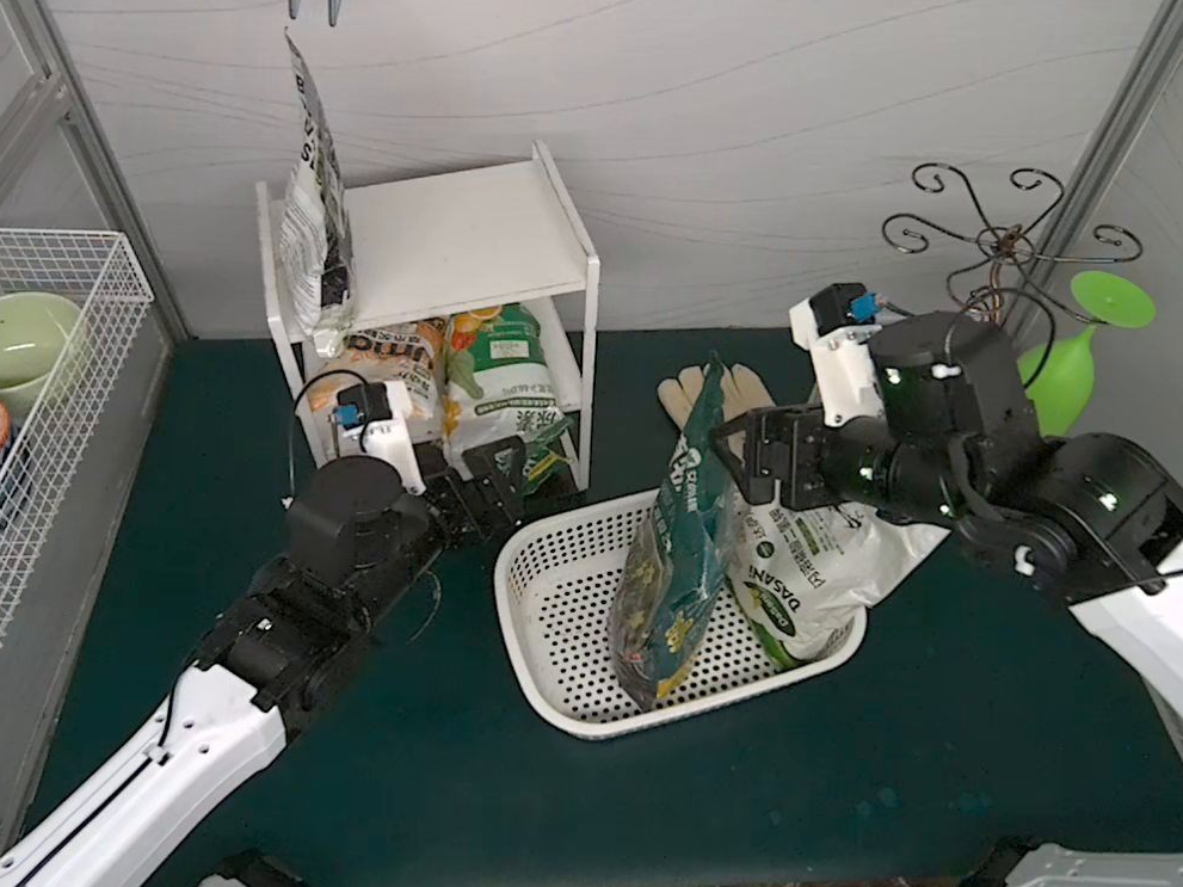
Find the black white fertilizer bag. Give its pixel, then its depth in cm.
(318, 273), 69.0 cm
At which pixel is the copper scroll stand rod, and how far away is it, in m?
(950, 216), 0.905 m
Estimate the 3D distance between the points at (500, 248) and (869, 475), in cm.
43.1
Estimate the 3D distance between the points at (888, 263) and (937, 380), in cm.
78.2
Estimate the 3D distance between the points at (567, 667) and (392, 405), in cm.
39.8
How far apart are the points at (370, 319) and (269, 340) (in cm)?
8.8
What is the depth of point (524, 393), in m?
0.893
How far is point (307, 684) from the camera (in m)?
0.532
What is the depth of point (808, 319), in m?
0.590
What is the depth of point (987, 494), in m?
0.465
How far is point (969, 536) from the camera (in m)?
0.458
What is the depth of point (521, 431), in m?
0.891
